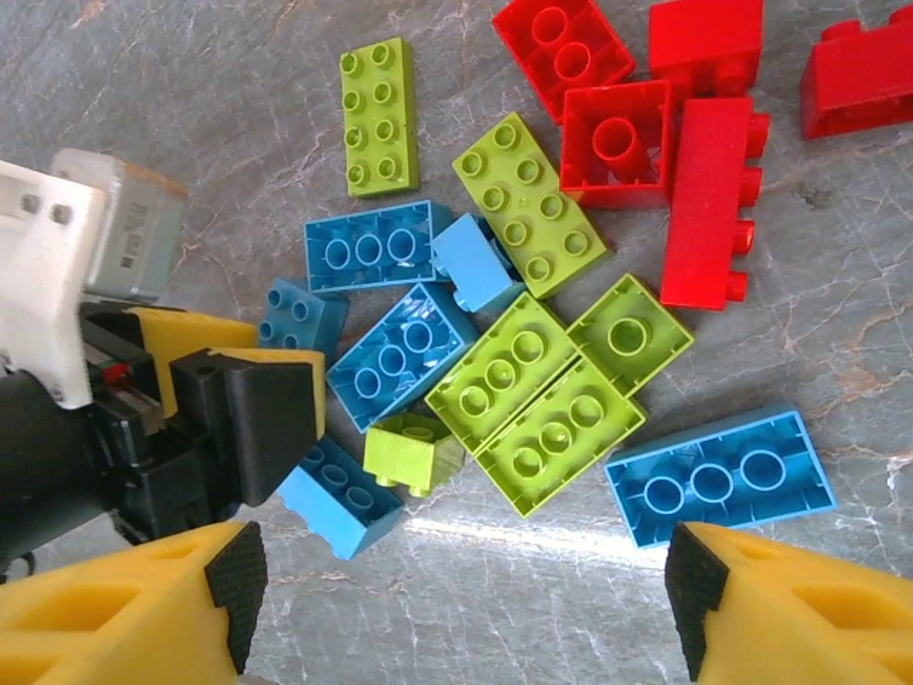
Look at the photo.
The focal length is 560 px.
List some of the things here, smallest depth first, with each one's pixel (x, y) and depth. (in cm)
red toy brick: [853, 80], 15.2 cm
red toy brick: [705, 47], 16.7 cm
red toy brick: [712, 180], 16.7 cm
red toy brick: [618, 144], 17.7 cm
blue toy brick: [761, 465], 17.9 cm
red toy brick: [561, 46], 19.5 cm
green toy brick: [628, 334], 19.7 cm
blue toy brick: [481, 280], 20.1 cm
green toy brick: [549, 239], 20.2 cm
green toy brick: [559, 435], 21.7 cm
green toy brick: [528, 347], 22.0 cm
green toy brick: [415, 451], 22.4 cm
blue toy brick: [422, 336], 23.5 cm
green toy brick: [380, 137], 23.9 cm
blue toy brick: [371, 249], 23.9 cm
blue toy brick: [343, 504], 24.4 cm

